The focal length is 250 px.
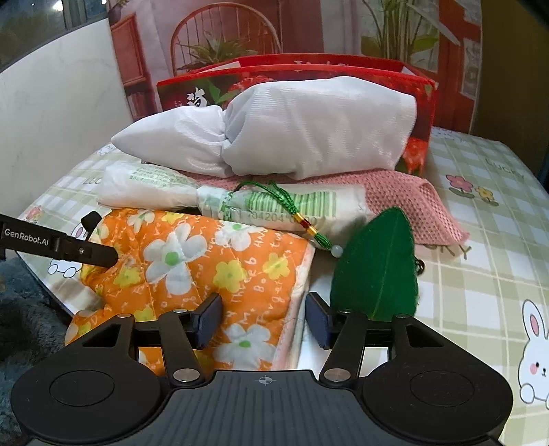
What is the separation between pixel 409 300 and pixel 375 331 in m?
0.069

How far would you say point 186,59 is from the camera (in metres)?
0.678

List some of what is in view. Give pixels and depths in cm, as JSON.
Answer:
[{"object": "knotted white bag", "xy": [285, 137], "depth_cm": 16.8}, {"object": "crinkly plastic roll", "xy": [220, 196], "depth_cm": 19.9}, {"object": "felt leaf", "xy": [376, 271], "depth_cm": 13.9}]

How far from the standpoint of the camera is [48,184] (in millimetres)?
907

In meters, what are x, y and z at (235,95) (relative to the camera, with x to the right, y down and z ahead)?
(-0.028, -0.153, 0.240)

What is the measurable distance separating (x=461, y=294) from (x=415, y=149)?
5.51 inches

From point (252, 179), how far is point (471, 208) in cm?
25.4

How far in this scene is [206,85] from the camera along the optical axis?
243 mm

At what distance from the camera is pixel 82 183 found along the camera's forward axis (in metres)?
0.387

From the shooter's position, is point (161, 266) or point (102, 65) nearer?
point (161, 266)

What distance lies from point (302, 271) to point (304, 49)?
633mm

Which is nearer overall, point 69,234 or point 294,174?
point 294,174

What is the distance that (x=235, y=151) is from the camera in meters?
0.192

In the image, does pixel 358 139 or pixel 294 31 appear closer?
pixel 358 139

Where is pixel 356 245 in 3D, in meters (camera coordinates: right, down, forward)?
(0.060, 0.004, 0.156)

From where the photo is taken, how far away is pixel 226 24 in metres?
0.544

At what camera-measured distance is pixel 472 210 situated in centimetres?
22.1

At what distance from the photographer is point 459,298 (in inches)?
6.01
